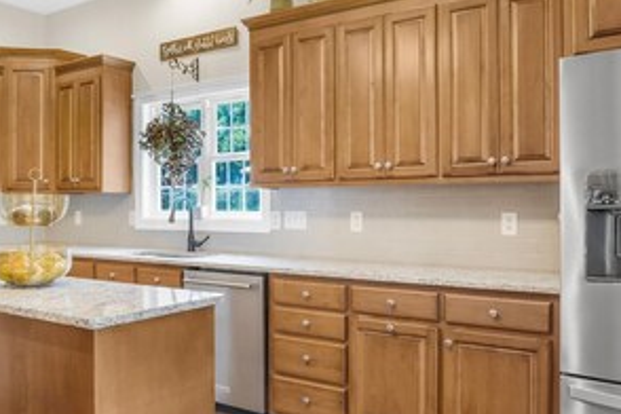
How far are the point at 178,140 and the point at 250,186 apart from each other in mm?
612

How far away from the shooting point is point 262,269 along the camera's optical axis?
3.58 m

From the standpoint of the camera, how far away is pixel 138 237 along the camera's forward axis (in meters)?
5.15

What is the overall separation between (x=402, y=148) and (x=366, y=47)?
25.0 inches

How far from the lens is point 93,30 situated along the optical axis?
5535 mm

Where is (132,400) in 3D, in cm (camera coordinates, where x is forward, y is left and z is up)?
(198, 59, -63)

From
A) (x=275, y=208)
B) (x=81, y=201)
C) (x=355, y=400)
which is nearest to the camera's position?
(x=355, y=400)

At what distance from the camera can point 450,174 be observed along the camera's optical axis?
3.34m

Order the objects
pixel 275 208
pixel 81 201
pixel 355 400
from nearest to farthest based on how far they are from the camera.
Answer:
pixel 355 400, pixel 275 208, pixel 81 201

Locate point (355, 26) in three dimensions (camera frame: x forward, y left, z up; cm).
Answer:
(363, -25, 105)

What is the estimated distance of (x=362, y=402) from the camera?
10.8ft

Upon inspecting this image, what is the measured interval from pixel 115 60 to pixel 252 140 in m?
1.75

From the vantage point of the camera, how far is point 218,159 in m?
4.70

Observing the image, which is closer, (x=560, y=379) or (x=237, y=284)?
(x=560, y=379)

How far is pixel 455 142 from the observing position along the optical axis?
3317 millimetres

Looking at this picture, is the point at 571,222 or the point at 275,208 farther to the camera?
the point at 275,208

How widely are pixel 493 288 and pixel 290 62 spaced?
1.87 metres

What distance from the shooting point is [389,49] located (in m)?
3.52

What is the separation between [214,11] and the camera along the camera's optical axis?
469 centimetres

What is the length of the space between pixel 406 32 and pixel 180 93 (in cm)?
212

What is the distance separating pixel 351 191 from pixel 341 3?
3.76 ft

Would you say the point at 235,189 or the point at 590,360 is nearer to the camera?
the point at 590,360

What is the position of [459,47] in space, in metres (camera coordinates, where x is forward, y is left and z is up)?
(3.30, -0.76, 0.83)
